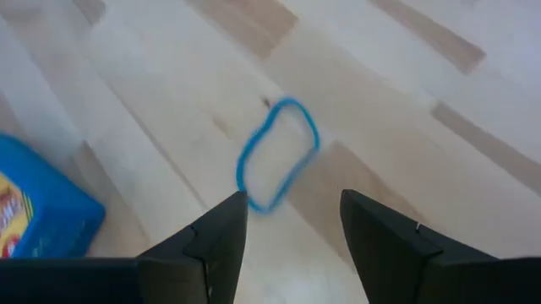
Which object lies further away from the lens, point (472, 187) or point (401, 37)?
point (401, 37)
From the viewpoint of this shot, is point (212, 19) under 20 in away? Answer yes or no.
yes
how about point (157, 95), is it farther than 4 in from the camera
Answer yes or no.
yes
Estimate the camera's range to point (111, 115). Answer in inches.
8.7 in
From this vantage point, how far off is point (192, 125) (inches)?
7.7 in
How far from point (192, 125) is point (157, 95) (inches)?
1.7 in
